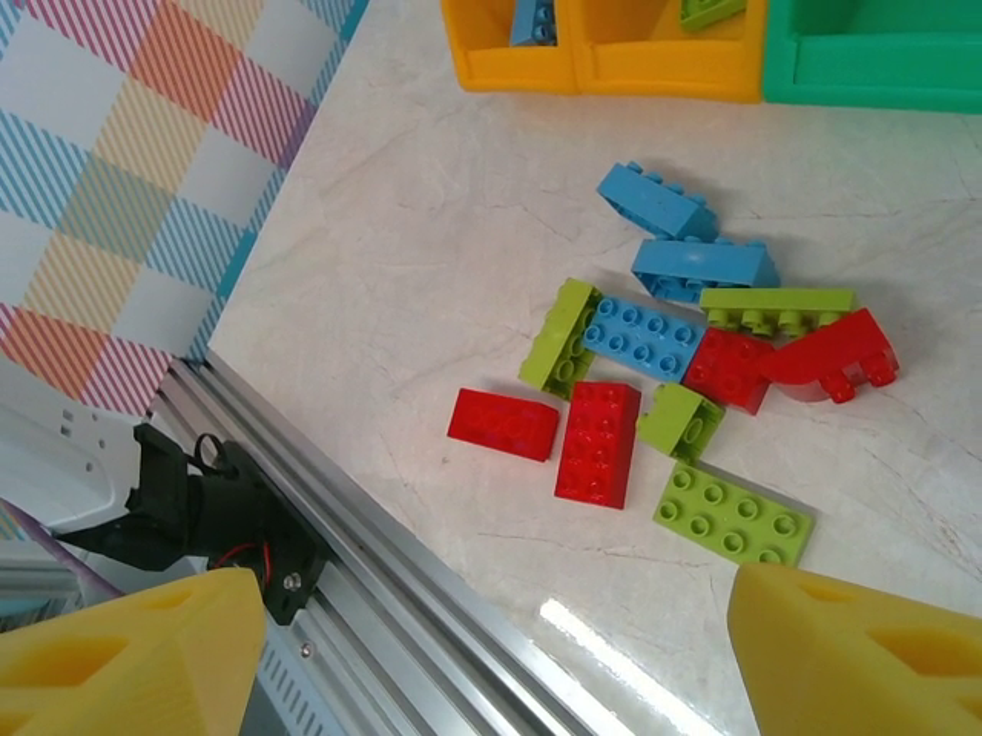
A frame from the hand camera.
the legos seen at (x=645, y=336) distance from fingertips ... 0.24 m
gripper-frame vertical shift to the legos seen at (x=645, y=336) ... down 0.05 m
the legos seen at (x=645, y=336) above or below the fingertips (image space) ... above
